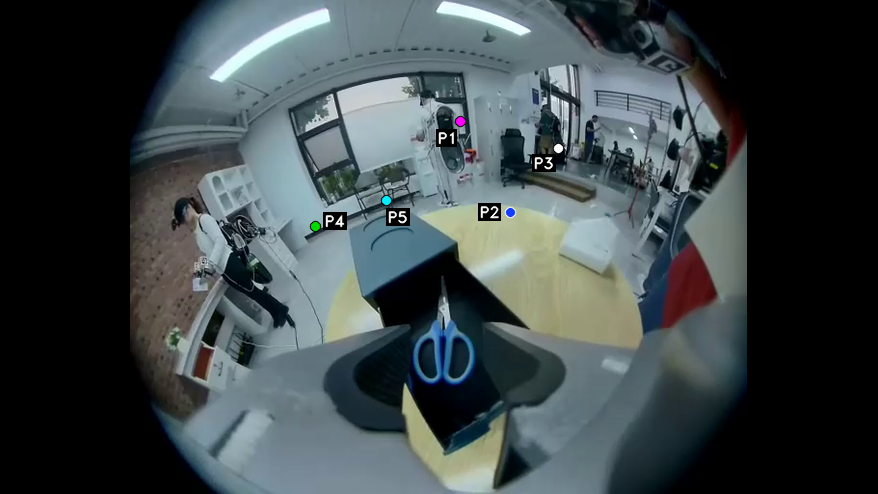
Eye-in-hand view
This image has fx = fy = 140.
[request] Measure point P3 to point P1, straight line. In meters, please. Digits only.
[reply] 2.56
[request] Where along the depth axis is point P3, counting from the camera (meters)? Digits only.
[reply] 2.64
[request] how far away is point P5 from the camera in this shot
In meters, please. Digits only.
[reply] 2.47
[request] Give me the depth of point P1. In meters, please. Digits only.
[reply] 2.53
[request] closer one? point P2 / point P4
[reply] point P2
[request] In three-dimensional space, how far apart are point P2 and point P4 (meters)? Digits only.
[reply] 3.42
